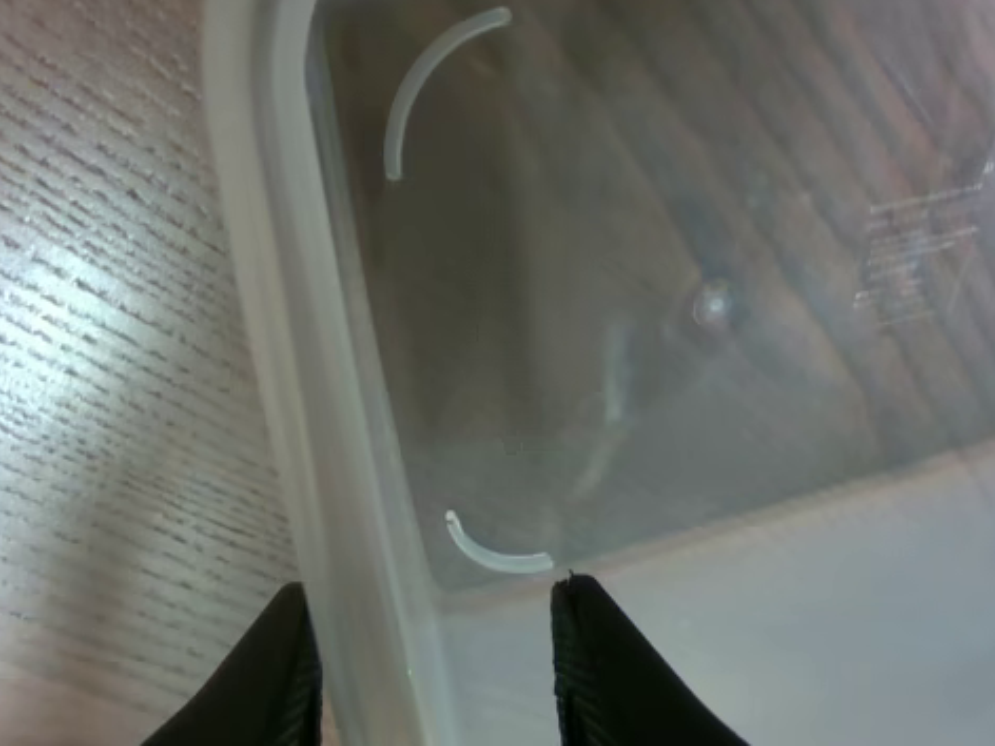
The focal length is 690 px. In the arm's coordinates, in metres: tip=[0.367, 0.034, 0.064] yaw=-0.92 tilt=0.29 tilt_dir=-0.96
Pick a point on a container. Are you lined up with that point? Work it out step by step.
Container: pixel (684, 243)
Where the gripper would land: (373, 371)
Offset right in the image: about 0.076 m
Offset up in the image: about 0.026 m
Image right, in the arm's axes = (cos(yaw), sin(yaw)) = (cos(-0.92), sin(-0.92)) = (0.606, -0.796)
Image up, in the arm's axes = (-sin(yaw), cos(yaw)) = (0.796, 0.606)
Move = offset right * image right + offset up * image up = 0.076 * (0.606, -0.796) + 0.026 * (0.796, 0.606) = (0.067, -0.045) m
New position = tip + move = (0.367, 0.034) + (0.067, -0.045) = (0.434, -0.011) m
Distance to move = sqrt(0.067^2 + (-0.045)^2) = 0.081 m
Lined up (within 0.02 m)? 0.081 >= 0.02, so no
